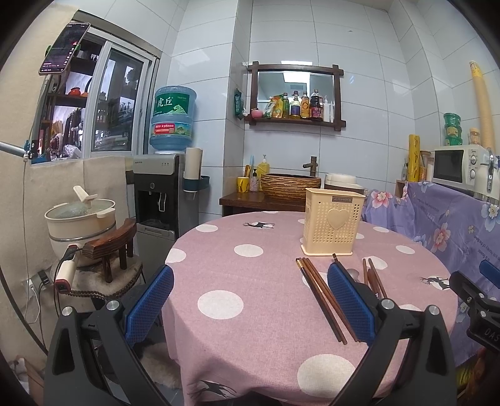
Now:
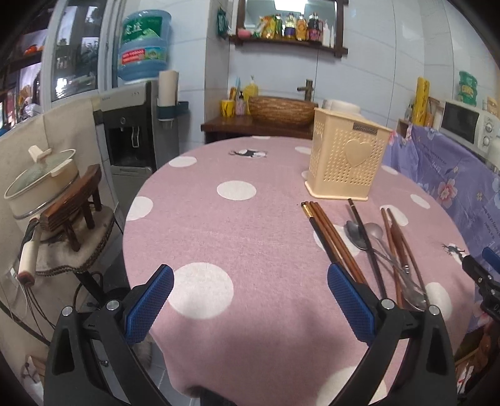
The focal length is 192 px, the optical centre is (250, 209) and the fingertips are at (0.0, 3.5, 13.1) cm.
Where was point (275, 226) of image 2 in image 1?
[275, 273]
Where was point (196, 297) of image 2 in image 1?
[218, 308]
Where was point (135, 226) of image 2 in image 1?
[173, 267]
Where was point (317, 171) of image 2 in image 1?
[308, 235]
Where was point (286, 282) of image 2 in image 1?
[279, 303]
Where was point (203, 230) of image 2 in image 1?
[224, 273]
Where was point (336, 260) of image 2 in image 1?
[317, 292]
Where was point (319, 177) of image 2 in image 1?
[309, 240]
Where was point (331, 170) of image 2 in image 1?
[318, 233]
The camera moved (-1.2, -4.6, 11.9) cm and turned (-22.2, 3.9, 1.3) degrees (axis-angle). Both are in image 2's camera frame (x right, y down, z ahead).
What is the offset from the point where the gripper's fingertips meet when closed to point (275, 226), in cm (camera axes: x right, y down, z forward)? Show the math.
In image 1: (275, 273)
Lens distortion: too large to triangulate
Depth by eye ≈ 26.9 cm
Right of the camera = (x − centre x) × depth ÷ focal length = (275 − 250) × 26.9 ÷ 192 = 3.5 cm
Down from the camera = (y − centre y) × depth ÷ focal length = (226 − 209) × 26.9 ÷ 192 = 2.4 cm
From the fingertips = (right, down, depth) − fingertips = (3.5, 2.4, 26.9) − (0.0, 3.5, 13.1) = (3.5, -1.1, 13.8) cm
Between the fingers? no
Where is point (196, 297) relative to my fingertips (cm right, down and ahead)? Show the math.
In image 1: (218, 308)
Lens distortion: too large to triangulate
Depth by eye ≈ 17.3 cm
Right of the camera ≈ -5.4 cm
Down from the camera ≈ 8.8 cm
From the fingertips = (right, down, depth) − fingertips = (-5.4, 8.8, 17.3) − (0.0, 3.5, 13.1) = (-5.4, 5.3, 4.2) cm
Between the fingers? no
